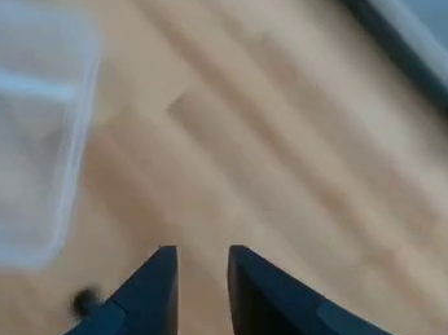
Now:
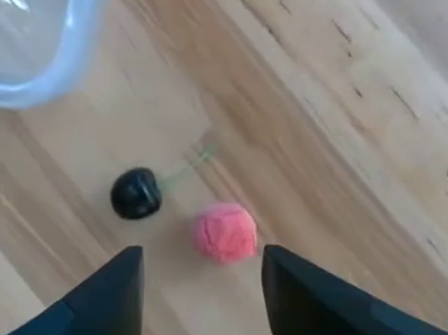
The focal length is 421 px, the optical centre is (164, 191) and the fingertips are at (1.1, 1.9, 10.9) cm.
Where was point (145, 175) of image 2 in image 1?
[95, 291]
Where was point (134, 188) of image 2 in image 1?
[88, 301]
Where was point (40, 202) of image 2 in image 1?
[20, 314]
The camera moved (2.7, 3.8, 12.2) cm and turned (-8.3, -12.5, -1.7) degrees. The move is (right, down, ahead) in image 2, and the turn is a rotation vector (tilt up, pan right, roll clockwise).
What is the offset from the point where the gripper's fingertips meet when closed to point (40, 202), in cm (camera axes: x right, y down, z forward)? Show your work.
In image 1: (20, 314)
Lens distortion: small
With the camera's turn undone = (20, 314) rotated by (8.3, 12.5, 1.7) degrees = (117, 243)
Parallax in x = 117 - 40 = 77 px
Pixels from centre = 117 - 164 = -47 px
Depth = (focal length * move right - pixels from centre * move ahead) / parallax = (421 * 2.7 - (-47) * 12.2) / 77 = (1136.7 - (-573.4)) / 77 = 1710.1 / 77 = 22.2 cm
Right of the camera = (x - centre x) * depth / focal length = (40 - 164) * 22.2 / 421 = -6.5 cm
Down from the camera = (y - centre y) * depth / focal length = (202 - 191) * 22.2 / 421 = 0.6 cm
From the fingertips = (right, down, depth) - fingertips = (-6.5, 0.6, 22.2) - (1.1, 1.9, 10.9) = (-7.6, -1.3, 11.3) cm
If I closed now, would that point be between the fingertips? no
